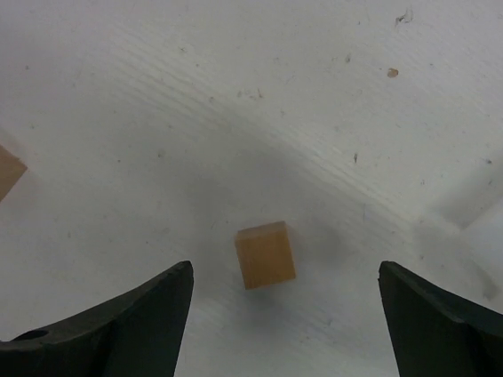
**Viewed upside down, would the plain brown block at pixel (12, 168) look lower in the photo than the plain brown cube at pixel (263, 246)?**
Yes.

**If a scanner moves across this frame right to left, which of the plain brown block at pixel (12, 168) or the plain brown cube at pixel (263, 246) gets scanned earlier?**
The plain brown cube.

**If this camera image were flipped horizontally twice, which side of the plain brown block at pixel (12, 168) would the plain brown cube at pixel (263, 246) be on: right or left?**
Right.

